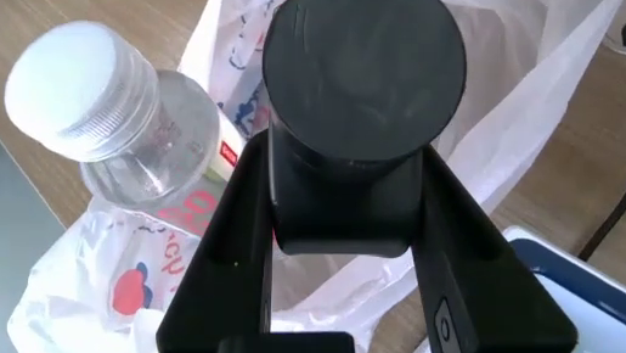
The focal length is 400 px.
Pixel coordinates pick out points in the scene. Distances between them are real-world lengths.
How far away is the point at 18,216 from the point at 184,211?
1374mm

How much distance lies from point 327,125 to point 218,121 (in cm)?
9.5

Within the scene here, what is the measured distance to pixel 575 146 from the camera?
0.883 feet

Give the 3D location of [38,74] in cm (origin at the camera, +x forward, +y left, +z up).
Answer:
(11.2, 8.0, 3.0)

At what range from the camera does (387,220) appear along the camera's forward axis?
0.093 meters

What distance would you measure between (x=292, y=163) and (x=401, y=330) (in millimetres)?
193

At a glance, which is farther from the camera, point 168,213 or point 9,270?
point 9,270

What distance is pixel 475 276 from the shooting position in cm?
7.8

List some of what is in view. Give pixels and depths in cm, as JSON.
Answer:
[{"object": "dark black-capped container", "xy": [362, 55], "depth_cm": 6.4}]

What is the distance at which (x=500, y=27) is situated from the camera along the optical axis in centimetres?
28.8

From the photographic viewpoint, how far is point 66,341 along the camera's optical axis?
158 mm

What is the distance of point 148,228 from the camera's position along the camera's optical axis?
10.12 inches

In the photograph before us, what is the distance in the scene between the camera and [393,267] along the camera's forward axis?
0.171 m

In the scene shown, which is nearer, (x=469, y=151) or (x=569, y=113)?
(x=469, y=151)

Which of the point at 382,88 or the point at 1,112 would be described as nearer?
the point at 382,88

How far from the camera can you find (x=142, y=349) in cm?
15.1

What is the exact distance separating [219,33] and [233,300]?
22.9 centimetres

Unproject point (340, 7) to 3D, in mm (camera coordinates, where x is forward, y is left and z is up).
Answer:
(64, -5, 28)
